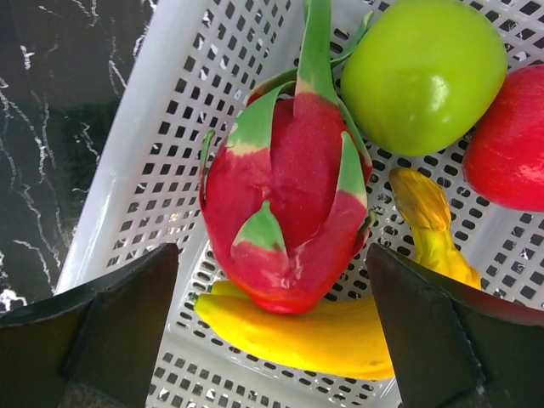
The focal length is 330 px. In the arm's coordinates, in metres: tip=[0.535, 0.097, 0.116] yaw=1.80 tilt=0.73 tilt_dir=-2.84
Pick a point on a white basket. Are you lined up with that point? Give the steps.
White basket: at (157, 208)
Spot straight below the gripper: (271, 250)
Error right in the image ≈ -0.065 m
Error up in the image ≈ 0.014 m
Image right, in the arm's axes = (cos(yaw), sin(yaw)) = (cos(1.80), sin(1.80)) = (-0.227, 0.974)
Image up, in the arm's axes = (-sin(yaw), cos(yaw)) = (-0.974, -0.227)
Move = error right * image right + error up * image up = -0.065 * (-0.227, 0.974) + 0.014 * (-0.974, -0.227) = (0.001, -0.066) m
Target = tip + move = (0.535, 0.097) + (0.001, -0.066) = (0.536, 0.031) m
Length of the move = sqrt(0.001^2 + (-0.066)^2) = 0.066 m
Lined up (within 0.02 m)? 0.066 >= 0.02, so no
